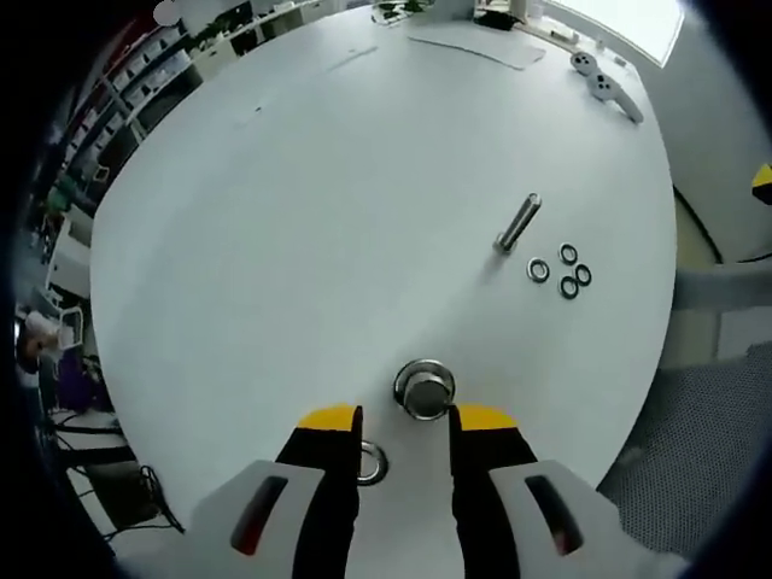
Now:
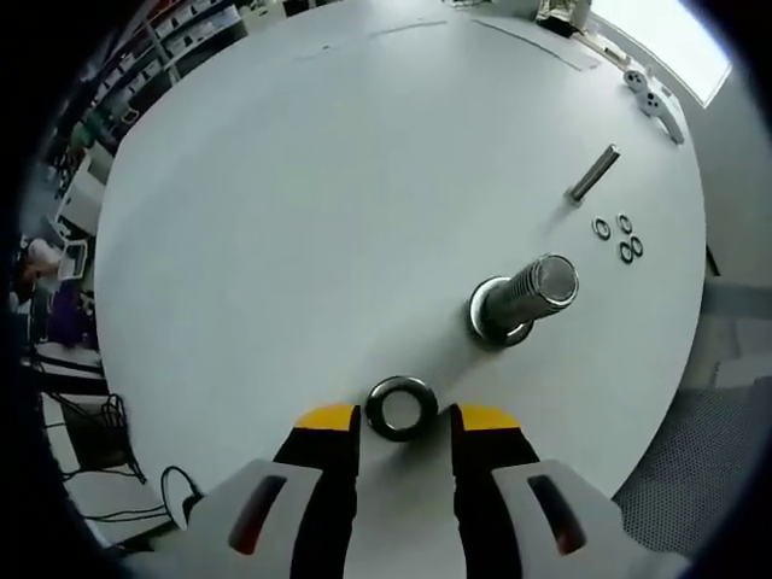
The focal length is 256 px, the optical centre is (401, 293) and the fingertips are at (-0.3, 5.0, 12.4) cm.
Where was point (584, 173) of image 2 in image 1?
[510, 221]
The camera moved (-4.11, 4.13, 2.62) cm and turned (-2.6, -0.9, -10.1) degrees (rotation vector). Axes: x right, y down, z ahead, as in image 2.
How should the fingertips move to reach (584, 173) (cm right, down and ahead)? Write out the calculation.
In image 1: (510, 221)
Lens distortion: too large to triangulate
Depth by eye ≈ 15.9 cm
Right of the camera ≈ 15.6 cm
Down from the camera ≈ -10.3 cm
From the fingertips = (right, down, depth) − fingertips = (15.6, -10.3, 15.9) − (-0.3, 5.0, 12.4) = (15.9, -15.3, 3.5) cm
Between the fingers? no
